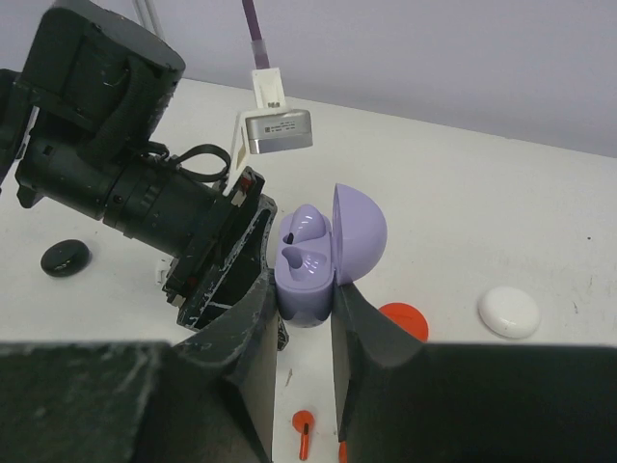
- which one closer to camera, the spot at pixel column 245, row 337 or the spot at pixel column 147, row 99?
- the spot at pixel column 245, row 337
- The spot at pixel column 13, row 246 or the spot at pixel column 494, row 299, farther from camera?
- the spot at pixel column 13, row 246
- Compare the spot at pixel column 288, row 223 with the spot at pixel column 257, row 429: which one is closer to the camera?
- the spot at pixel column 257, row 429
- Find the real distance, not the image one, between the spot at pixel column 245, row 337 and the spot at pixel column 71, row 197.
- 201 mm
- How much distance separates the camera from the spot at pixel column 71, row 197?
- 227 mm
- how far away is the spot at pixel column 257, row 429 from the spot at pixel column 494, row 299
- 304 mm
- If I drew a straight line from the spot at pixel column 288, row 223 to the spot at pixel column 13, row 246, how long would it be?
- 479 mm
